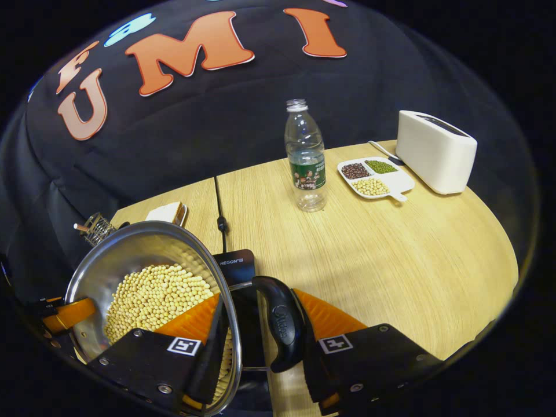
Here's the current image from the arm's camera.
**Question:** What distance is point <289, 121> from the camera at?
(a) 25 cm (b) 13 cm
**Answer:** a

**Question:** How far away from the viewer does point <221, 320> sit?
(a) 5 cm (b) 26 cm (c) 9 cm (d) 15 cm
**Answer:** c

**Question:** Straight-line distance, point <289, 121> to point <116, 121>?
(a) 95 cm (b) 58 cm (c) 35 cm
**Answer:** b

**Question:** Which is more close to camera, point <215, 237> or point <193, 109>?
(a) point <215, 237> (b) point <193, 109>
**Answer:** a

